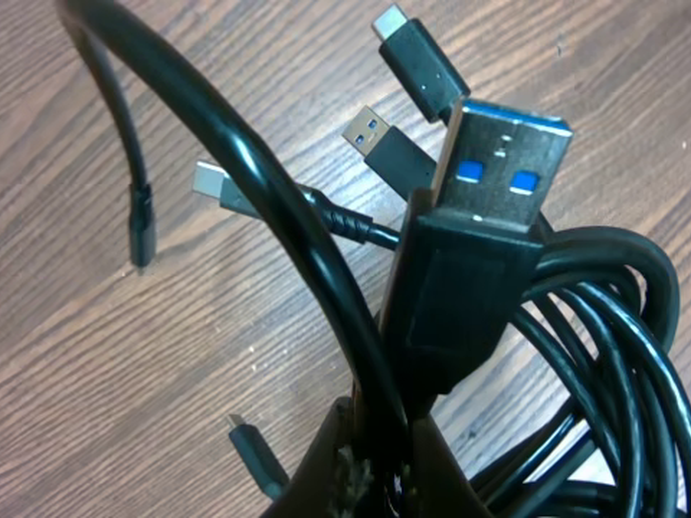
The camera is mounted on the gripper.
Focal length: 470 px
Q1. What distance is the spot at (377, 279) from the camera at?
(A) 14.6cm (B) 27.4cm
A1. (B) 27.4cm

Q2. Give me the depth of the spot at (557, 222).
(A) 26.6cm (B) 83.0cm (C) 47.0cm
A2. (A) 26.6cm

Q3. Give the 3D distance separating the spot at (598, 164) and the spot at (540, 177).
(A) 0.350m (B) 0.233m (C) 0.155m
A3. (B) 0.233m

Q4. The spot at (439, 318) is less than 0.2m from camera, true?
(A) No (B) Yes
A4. (B) Yes

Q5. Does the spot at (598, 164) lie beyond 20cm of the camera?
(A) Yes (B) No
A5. (A) Yes

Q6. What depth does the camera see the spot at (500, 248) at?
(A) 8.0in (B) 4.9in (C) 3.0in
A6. (C) 3.0in

